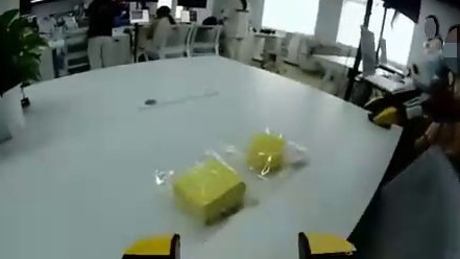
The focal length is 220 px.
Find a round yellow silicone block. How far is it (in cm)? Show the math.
Pixel: (264, 158)
Opposite edges: (262, 173), (269, 135)
Span in pixels = sqrt((269 - 262)^2 + (173 - 135)^2) = 39 px
Actual span ≈ 7.6 cm
Depth = focal length * actual span / span in pixels = 220 * 7.6 / 39 = 42.9 cm
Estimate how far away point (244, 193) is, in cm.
33.3
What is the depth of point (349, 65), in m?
2.11
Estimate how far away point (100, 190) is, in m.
0.30
